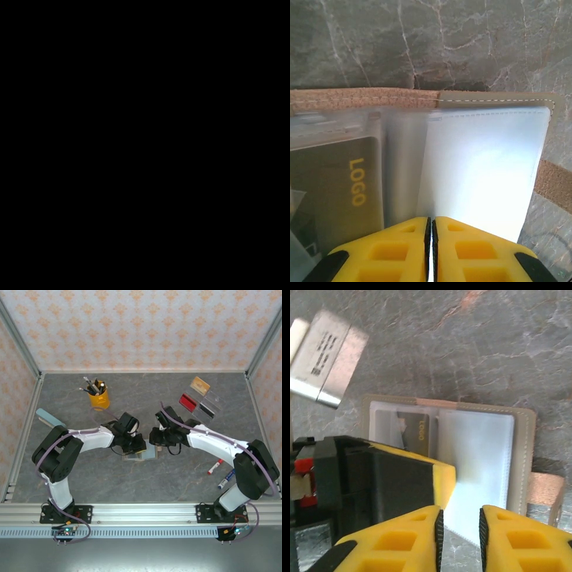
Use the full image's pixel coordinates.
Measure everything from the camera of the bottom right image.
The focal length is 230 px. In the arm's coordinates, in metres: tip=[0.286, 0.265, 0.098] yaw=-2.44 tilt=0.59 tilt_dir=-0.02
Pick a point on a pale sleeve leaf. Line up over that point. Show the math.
Pale sleeve leaf: pixel (473, 460)
Where the gripper would land: (506, 475)
Gap right in the image ≈ -0.024 m
Gap up in the image ≈ 0.007 m
Image right, in the arm's axes = (cos(yaw), sin(yaw)) = (cos(-2.44), sin(-2.44)) = (-0.764, -0.645)
Image up, in the arm's axes = (-sin(yaw), cos(yaw)) = (0.645, -0.764)
Move = gap right · image right + gap up · image up = -0.024 · (-0.764, -0.645) + 0.007 · (0.645, -0.764) = (0.023, 0.010) m
Goal = tip + move = (0.286, 0.265) + (0.023, 0.010) = (0.309, 0.275) m
Length of the move = √(0.023² + 0.010²) = 0.025 m
Lined up to begin with (within 0.02 m)? 0.025 ≥ 0.02, so no
